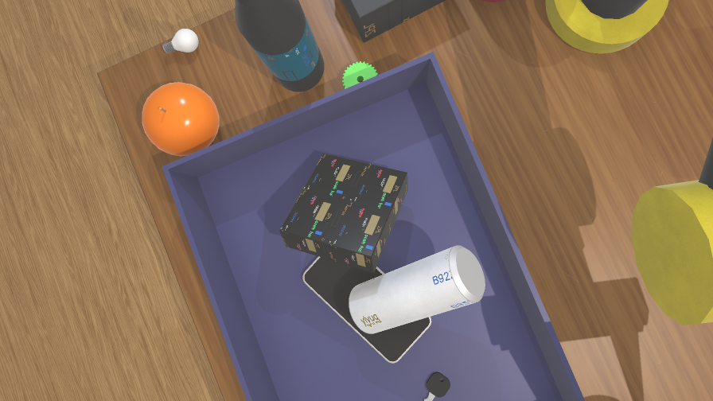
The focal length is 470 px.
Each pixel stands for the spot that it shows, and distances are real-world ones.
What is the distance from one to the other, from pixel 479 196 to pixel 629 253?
0.177 metres

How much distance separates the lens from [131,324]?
142.5 centimetres

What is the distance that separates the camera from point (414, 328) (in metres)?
0.517

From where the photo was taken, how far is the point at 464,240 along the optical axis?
0.527m

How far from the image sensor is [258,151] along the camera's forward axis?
553 millimetres

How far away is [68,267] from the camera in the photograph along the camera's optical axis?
1.455 metres

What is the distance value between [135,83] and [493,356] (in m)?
0.526

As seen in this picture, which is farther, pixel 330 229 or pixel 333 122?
pixel 333 122

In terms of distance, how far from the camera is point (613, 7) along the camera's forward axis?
0.476 meters

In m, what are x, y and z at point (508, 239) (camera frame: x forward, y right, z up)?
(0.453, 0.146, -0.037)

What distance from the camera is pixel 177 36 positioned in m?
0.550

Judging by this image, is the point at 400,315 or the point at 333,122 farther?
the point at 333,122

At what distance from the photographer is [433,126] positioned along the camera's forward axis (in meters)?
0.540

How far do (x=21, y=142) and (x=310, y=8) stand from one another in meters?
1.371

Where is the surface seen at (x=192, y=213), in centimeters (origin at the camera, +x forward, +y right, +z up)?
(50.2, -17.4, -1.4)

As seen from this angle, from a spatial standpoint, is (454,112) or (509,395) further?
(509,395)

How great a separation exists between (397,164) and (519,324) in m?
0.220
